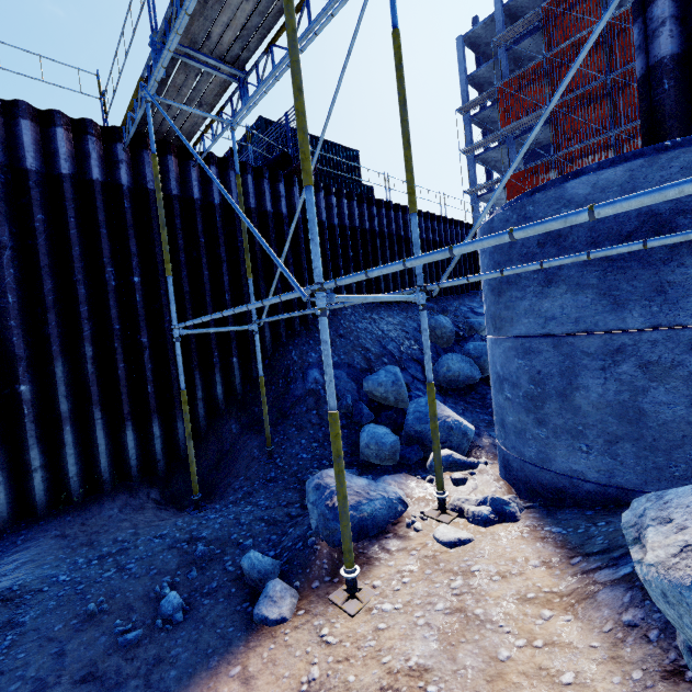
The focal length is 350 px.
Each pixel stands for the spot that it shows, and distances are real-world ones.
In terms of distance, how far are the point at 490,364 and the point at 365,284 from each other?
26.6 feet

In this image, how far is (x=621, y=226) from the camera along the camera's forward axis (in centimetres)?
318

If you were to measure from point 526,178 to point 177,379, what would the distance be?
110 ft

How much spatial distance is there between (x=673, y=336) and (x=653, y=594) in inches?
102

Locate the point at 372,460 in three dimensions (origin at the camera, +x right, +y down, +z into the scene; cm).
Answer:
(48, 210, 645)

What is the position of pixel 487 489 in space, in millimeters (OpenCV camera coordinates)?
(1794, 1822, 4443)

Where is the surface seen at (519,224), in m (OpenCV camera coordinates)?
(1.93, -1.35, 3.90)

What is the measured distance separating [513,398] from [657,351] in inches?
59.4

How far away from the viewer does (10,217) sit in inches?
250

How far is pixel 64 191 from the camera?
6.83 m

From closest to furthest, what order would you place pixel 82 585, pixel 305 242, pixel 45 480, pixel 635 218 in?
pixel 635 218, pixel 82 585, pixel 45 480, pixel 305 242

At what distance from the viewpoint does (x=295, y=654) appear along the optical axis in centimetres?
277

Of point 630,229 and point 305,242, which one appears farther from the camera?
point 305,242

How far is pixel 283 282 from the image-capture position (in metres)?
10.2

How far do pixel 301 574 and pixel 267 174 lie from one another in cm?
969

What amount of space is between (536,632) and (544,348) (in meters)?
2.57

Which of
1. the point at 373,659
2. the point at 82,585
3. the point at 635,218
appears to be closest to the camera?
the point at 373,659

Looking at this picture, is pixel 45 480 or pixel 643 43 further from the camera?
pixel 45 480

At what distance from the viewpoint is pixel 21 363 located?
6298 mm

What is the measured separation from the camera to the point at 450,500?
448 centimetres

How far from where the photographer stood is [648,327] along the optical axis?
313 centimetres

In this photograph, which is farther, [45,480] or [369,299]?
[45,480]

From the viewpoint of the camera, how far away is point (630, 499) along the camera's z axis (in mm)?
3323
